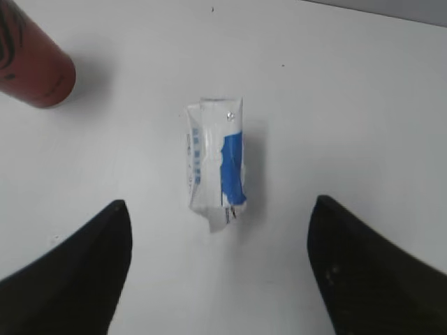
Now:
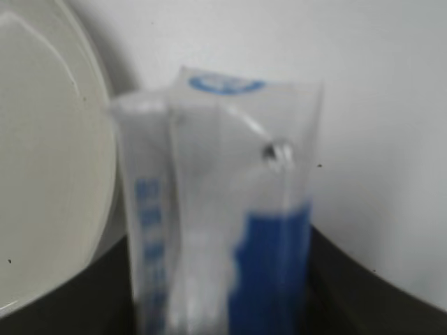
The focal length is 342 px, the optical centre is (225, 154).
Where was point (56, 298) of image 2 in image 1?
on the gripper
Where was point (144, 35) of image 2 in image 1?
out of view
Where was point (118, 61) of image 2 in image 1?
out of view
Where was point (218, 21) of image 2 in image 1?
out of view
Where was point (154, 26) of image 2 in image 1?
out of view
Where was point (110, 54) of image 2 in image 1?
out of view
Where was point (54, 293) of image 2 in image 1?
on the gripper
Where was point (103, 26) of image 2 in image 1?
out of view
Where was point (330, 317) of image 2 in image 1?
on the gripper
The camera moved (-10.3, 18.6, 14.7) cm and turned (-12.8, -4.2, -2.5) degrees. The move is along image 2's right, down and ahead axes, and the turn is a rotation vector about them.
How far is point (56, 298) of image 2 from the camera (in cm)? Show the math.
Same point in image 1: it moves with the camera, so can't triangulate
Depth by eye: about 6.6 cm
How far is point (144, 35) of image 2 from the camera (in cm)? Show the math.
Same point in image 1: out of view, so can't triangulate
Depth by eye: about 16.5 cm
